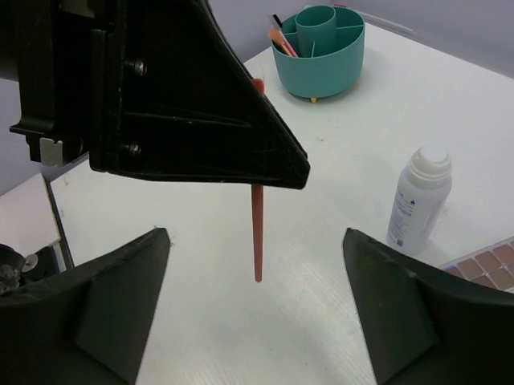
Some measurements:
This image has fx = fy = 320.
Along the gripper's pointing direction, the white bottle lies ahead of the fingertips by 95 mm.
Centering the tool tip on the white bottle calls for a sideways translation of 142 mm right.
